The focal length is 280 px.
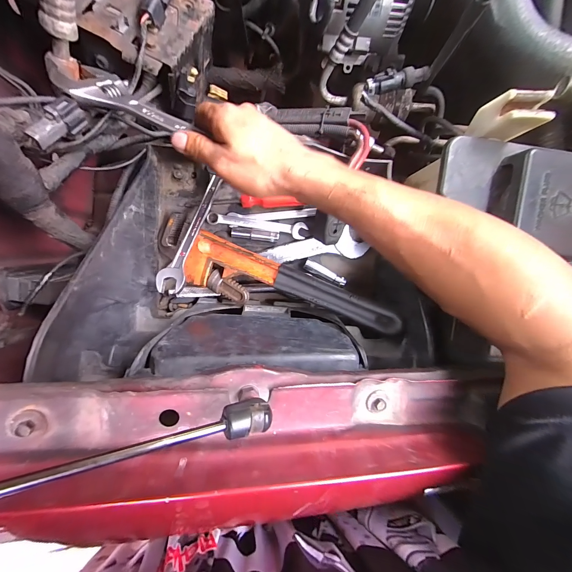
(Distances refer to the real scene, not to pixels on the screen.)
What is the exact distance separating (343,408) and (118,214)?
0.28 metres

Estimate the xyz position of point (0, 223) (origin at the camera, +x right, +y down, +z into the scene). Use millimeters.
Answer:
(-330, -72, 323)

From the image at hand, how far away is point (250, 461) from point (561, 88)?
42.2 cm

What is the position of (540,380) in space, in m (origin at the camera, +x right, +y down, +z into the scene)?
(0.164, 0.061, 0.180)

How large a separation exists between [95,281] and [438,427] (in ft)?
1.03

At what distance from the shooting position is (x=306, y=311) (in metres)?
0.37

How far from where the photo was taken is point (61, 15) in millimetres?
229

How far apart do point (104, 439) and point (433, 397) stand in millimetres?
238

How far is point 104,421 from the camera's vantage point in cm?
17.6

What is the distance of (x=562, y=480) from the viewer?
14.5cm

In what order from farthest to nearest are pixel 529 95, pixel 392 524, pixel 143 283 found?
pixel 143 283, pixel 529 95, pixel 392 524

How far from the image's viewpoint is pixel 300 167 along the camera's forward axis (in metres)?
0.23

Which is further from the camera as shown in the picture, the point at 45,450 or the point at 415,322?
the point at 415,322

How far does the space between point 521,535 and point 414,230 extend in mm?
188

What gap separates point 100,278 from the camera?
25.9cm

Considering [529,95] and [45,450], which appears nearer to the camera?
[45,450]

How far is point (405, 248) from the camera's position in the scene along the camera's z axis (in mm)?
217

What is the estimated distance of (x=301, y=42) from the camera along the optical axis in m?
0.48

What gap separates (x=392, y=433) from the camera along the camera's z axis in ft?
0.70

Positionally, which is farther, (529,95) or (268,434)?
(529,95)

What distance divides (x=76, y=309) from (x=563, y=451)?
0.34 metres

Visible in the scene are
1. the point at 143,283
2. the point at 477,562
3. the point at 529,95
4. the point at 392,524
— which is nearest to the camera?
the point at 477,562

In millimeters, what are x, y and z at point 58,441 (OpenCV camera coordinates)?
(-141, 96, 173)
